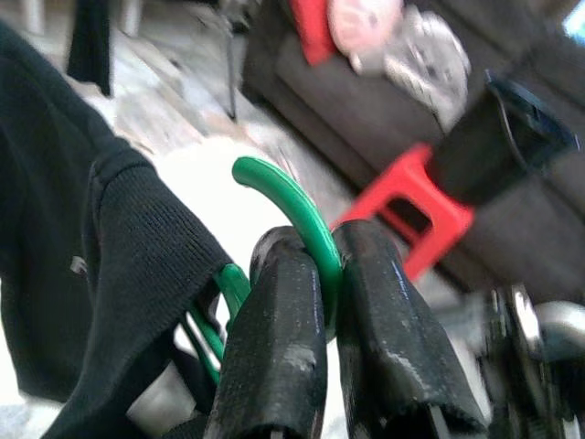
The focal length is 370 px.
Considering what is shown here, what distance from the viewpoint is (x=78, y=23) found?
93.6cm

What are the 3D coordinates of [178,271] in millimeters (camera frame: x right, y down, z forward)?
(-33, 15, 104)

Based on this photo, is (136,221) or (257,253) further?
(136,221)

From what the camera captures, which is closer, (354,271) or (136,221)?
(354,271)

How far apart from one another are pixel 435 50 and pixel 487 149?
1.908 ft

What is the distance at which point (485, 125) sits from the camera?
88.2 centimetres

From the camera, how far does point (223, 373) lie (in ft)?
0.194

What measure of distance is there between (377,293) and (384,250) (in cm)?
1.5

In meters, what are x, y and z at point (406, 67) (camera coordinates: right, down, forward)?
(0.394, -0.538, 1.321)

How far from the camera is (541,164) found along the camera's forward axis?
0.881 m

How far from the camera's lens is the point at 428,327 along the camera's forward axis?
60 millimetres

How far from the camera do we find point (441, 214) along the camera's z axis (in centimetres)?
99.4

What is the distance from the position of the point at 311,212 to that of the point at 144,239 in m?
0.058

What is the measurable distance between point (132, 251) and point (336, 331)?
2.72 inches

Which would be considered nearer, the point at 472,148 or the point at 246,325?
the point at 246,325

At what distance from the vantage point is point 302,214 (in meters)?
0.079

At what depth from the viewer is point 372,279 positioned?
2.64 inches
